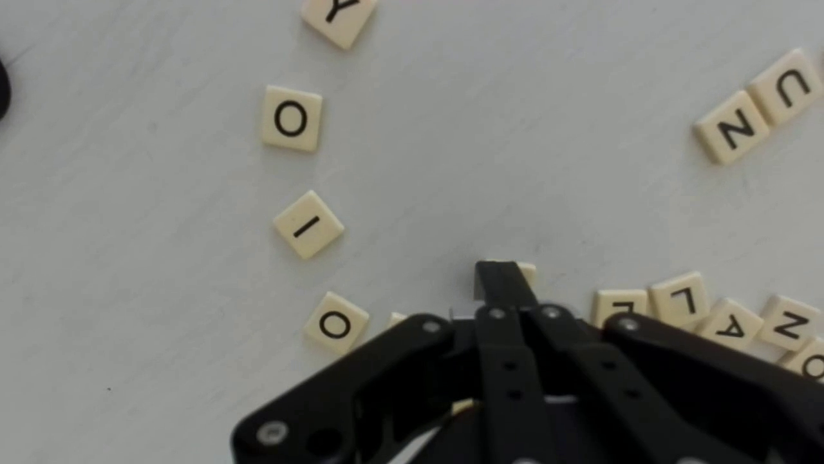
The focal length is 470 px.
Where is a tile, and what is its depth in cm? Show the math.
Pixel: (291, 119)
Edges: (262, 113), (320, 124)
Apparent size = √((320 - 262)² + (124 - 113)²) = 59 px
True size ≈ 1.9 cm
Depth = focal length × true size / apparent size = 470 × 1.9 / 59 = 15.1 cm
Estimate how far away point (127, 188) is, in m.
0.164
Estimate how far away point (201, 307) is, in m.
0.176
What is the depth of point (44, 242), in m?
0.168
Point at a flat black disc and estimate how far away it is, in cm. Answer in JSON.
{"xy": [2, 91], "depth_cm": 15.3}
